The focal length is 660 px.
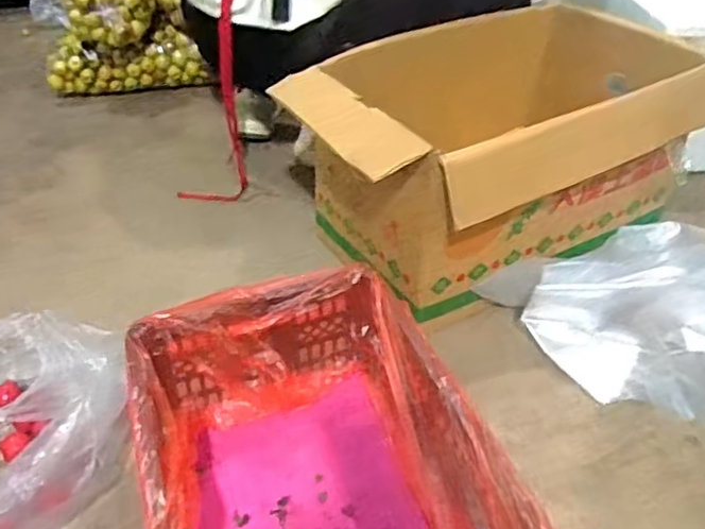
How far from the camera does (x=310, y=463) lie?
2.548 ft

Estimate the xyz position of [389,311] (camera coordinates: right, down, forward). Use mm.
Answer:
(39, 52, 744)

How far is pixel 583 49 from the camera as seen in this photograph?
1.149 meters

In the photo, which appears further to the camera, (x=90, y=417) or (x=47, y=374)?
(x=47, y=374)

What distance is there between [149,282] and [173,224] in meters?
0.165

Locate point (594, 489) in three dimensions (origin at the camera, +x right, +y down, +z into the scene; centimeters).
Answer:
(27.8, 26.0, 80.8)

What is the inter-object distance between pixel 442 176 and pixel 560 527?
41.7 centimetres

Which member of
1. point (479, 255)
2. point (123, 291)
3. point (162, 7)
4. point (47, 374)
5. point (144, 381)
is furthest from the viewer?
point (162, 7)

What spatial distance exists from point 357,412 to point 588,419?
303mm

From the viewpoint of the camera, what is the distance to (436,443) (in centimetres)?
67.2

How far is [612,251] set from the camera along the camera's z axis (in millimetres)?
1099

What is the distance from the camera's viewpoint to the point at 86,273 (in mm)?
1066

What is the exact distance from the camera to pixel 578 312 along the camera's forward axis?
3.114ft

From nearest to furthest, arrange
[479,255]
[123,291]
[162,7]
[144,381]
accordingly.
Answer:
[144,381], [479,255], [123,291], [162,7]

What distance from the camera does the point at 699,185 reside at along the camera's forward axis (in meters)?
1.304

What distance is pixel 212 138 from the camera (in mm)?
1436

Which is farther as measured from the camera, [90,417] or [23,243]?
[23,243]

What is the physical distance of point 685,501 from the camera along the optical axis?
2.641 ft

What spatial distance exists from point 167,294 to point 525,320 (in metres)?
0.554

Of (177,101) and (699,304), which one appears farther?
(177,101)

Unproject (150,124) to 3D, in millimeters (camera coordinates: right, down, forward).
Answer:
(-478, -330, 1521)

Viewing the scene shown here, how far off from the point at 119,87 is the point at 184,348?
112.8cm

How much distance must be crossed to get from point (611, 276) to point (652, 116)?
232mm
